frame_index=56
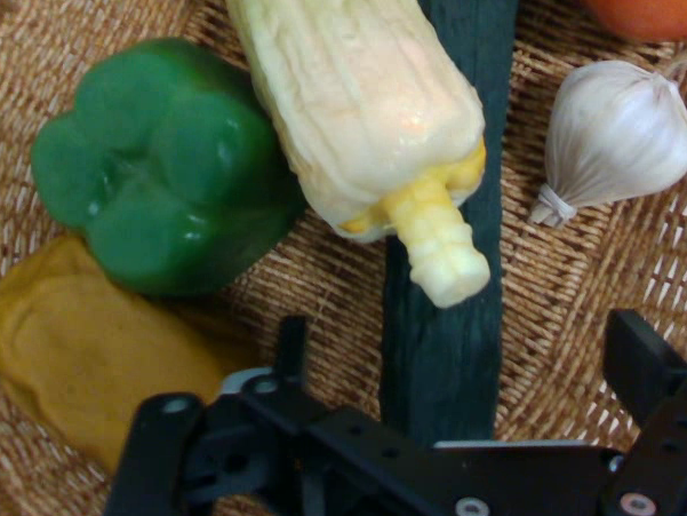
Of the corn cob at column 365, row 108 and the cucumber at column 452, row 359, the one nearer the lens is the corn cob.
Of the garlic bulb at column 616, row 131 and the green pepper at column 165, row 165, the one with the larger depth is the garlic bulb.
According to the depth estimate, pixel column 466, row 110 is 16.8 cm from the camera.
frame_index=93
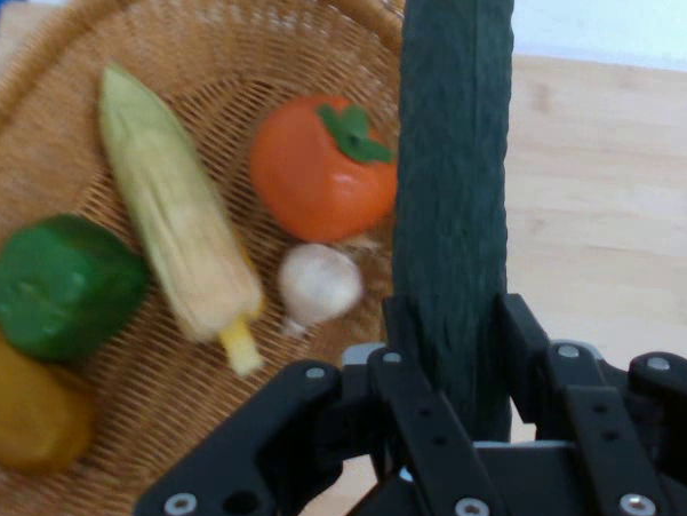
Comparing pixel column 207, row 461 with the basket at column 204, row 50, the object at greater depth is the basket at column 204, row 50.
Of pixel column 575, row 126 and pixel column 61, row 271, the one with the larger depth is pixel column 575, row 126.
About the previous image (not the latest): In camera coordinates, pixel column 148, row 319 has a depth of 20.4 cm.
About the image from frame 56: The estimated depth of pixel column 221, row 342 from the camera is 22.1 cm.
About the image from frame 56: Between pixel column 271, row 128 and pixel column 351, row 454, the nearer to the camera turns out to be pixel column 351, row 454.
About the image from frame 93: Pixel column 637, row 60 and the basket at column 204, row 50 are 31.9 cm apart.
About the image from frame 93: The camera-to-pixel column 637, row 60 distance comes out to 52.3 cm.
